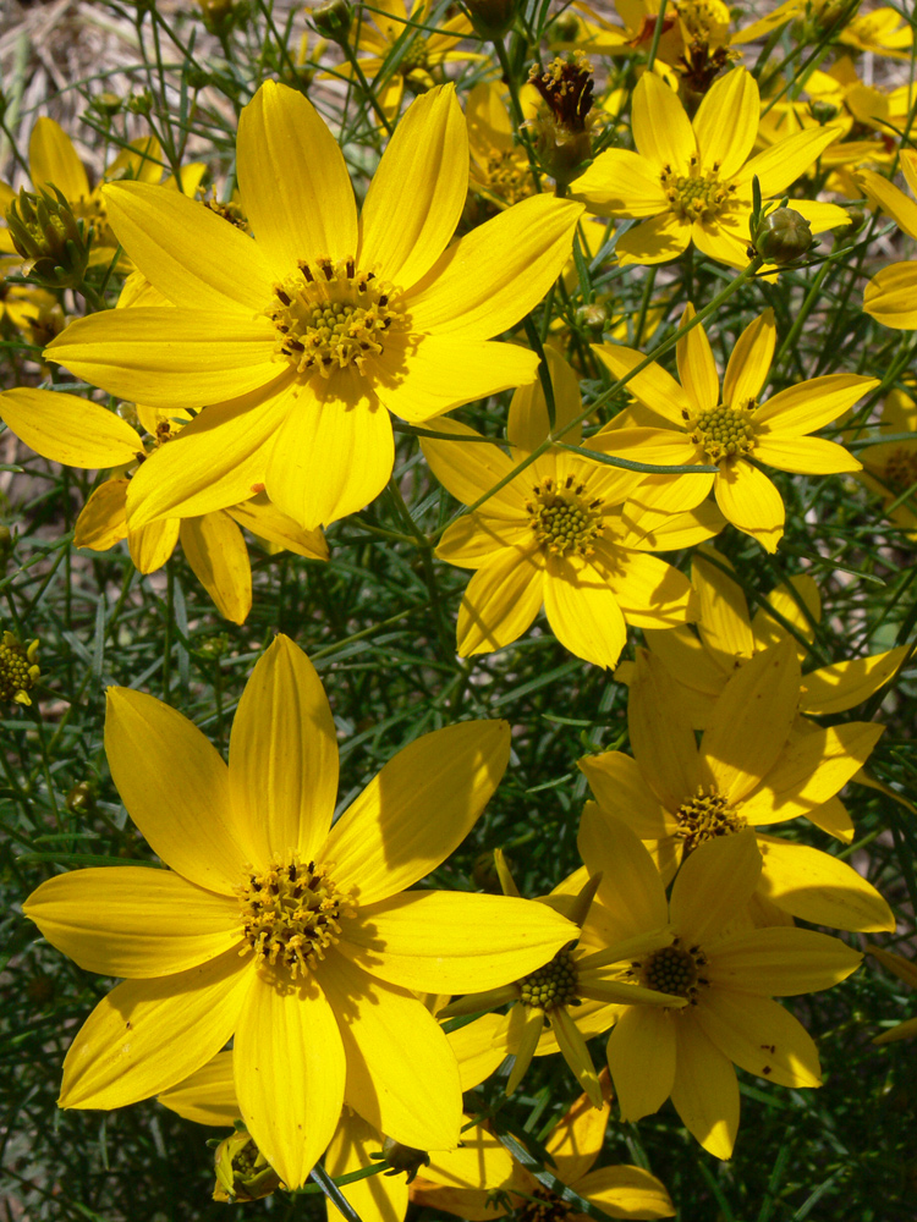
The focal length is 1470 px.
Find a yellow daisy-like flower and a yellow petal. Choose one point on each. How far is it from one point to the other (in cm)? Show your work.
Yellow daisy-like flower: pixel (287, 920), depth ≈ 13.3 cm
Yellow petal: pixel (285, 755), depth ≈ 13.6 cm
Offset across the image ≈ 1.5 cm
Depth offset = 13.6 − 13.3 = 0.3 cm
Total distance = √(offset across the image² + depth offset²) = √(1.5² + 0.3²) = 1.5 cm
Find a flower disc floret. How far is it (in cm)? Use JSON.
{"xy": [331, 317], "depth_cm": 14.5}
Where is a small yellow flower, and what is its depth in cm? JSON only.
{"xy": [728, 428], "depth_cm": 16.8}
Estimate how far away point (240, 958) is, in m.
0.136
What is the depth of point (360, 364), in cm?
14.1
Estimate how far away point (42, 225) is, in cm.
14.4
